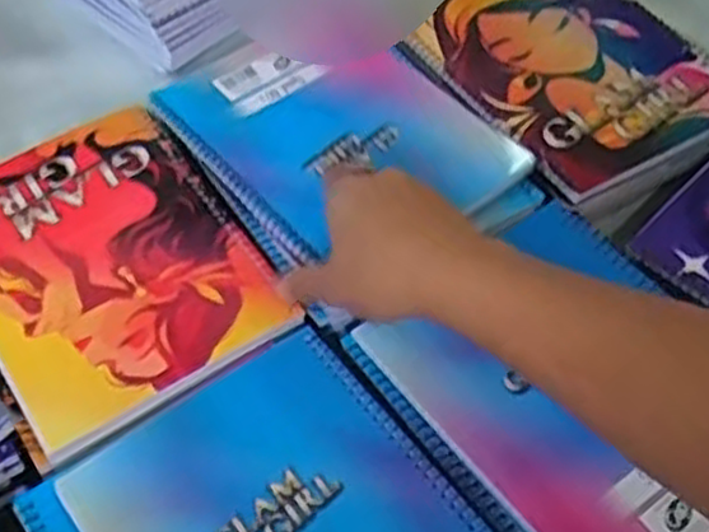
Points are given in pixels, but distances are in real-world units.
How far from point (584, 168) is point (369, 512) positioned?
0.800 ft

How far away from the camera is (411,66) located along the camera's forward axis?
1.947ft

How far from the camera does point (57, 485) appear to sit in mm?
425

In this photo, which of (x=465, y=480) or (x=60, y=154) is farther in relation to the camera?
(x=60, y=154)

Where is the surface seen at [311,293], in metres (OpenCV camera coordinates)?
(-0.022, 0.014, 0.464)

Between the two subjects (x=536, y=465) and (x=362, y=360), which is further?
(x=362, y=360)

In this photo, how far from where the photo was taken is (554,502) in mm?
415

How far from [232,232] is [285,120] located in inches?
3.47

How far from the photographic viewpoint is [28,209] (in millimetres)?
527

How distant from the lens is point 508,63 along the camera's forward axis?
1.943ft

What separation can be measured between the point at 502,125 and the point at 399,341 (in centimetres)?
16.5

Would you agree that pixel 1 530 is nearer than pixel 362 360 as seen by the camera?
Yes

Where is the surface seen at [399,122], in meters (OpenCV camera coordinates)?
(0.027, -0.088, 0.560)

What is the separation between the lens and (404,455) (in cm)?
43.2

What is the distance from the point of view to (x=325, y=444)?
1.429 feet

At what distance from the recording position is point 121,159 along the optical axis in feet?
1.80

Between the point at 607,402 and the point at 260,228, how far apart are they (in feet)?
0.82

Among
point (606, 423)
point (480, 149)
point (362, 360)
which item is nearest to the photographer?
point (606, 423)

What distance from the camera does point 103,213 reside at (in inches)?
20.64

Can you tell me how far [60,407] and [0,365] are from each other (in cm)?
4.5

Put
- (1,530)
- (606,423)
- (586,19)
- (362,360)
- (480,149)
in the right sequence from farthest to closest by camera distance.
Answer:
(586,19) → (480,149) → (362,360) → (1,530) → (606,423)

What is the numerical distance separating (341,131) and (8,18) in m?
0.30

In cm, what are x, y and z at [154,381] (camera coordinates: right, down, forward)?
(-10.1, 5.8, 45.7)
